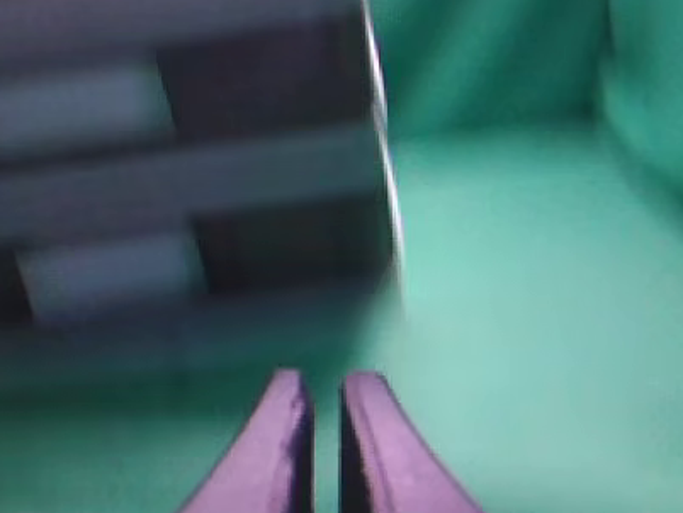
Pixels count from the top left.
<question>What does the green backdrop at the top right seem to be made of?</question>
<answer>Cloth or fabric</answer>
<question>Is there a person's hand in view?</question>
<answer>No, none is visible.</answer>
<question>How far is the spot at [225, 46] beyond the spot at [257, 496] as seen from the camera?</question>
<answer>The gap is 28.2 cm.</answer>
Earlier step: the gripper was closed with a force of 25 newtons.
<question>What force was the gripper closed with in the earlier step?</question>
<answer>The gripper was closed with a force of 25 newtons.</answer>
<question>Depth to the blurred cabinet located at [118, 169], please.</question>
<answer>Depth: 40.2 cm.</answer>
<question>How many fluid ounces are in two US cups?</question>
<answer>There are 16 US fluid ounces in two US cups.</answer>
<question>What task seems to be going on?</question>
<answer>A gripper seems to be approaching a dark object with shelf-like openings on a green surface, though the exact task isn't clear.</answer>
